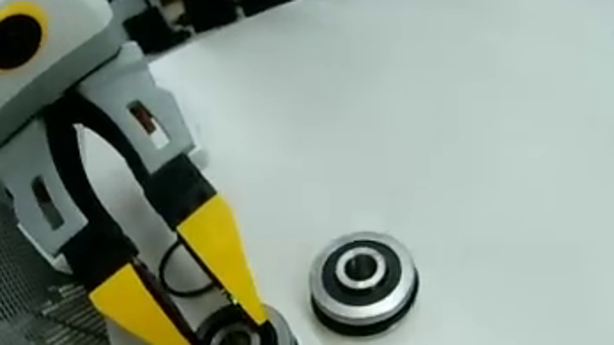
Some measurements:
Prompt: the small metal wheel at pixel column 363, row 278, width
(Unit: millimeters) Leave out the unit.
Response: 41

Prompt: What is the depth value of the small metal wheel at pixel column 363, row 278? (Unit: millimeters) Leave out the unit.
Response: 139

